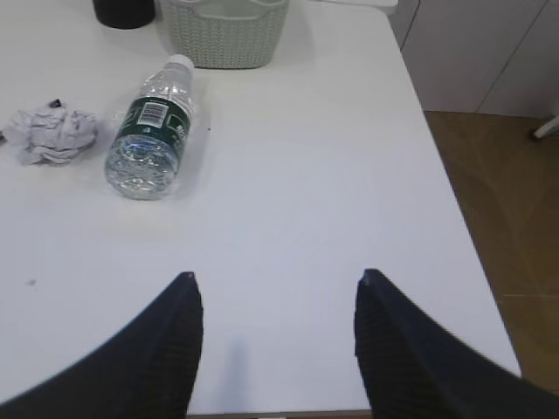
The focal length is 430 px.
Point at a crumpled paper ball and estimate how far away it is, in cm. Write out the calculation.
Pixel: (51, 133)
Edge pixels: (43, 106), (61, 164)
Span in the image = √((61 - 43)² + (164 - 106)²) = 61 px
Physical span ≈ 5.4 cm
Depth = focal length × physical span / span in the image = 430 × 5.4 / 61 = 38.1 cm
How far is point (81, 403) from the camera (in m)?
0.06
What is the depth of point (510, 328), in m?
1.24
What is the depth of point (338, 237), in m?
0.41
